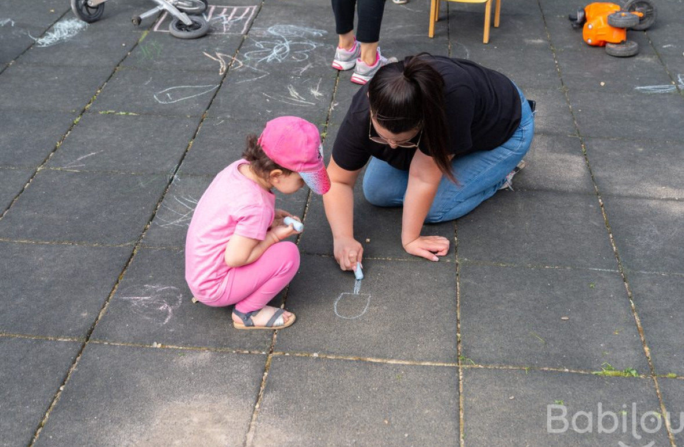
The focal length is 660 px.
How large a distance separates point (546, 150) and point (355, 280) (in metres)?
1.56

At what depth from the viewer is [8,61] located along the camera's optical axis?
4.69 m

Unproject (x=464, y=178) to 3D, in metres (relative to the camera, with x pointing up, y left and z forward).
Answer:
(0.22, -0.59, 3.18)

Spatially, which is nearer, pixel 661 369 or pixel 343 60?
pixel 661 369

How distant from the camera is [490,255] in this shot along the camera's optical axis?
3078 mm

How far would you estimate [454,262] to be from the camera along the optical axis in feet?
9.99

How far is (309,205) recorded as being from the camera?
3389 mm

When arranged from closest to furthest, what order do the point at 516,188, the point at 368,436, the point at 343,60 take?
1. the point at 368,436
2. the point at 516,188
3. the point at 343,60

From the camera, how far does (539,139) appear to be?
12.8 ft

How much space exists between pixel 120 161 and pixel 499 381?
238 centimetres

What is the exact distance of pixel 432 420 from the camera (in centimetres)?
235

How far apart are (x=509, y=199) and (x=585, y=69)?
1764 millimetres

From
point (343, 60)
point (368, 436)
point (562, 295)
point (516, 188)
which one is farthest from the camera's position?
point (343, 60)

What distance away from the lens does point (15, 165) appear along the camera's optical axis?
365 cm

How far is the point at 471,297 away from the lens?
2.85 metres

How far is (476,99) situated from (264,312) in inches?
49.2

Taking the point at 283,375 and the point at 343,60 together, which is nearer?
the point at 283,375

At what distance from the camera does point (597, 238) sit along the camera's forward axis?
316 cm

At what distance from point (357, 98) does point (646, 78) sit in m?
2.68

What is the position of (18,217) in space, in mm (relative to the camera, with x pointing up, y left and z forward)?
(27, 1598, 3279)

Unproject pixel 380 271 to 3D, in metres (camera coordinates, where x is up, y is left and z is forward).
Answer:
(-0.22, -0.17, 3.00)

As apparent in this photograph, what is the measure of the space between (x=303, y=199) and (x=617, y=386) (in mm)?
1714

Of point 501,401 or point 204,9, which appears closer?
point 501,401
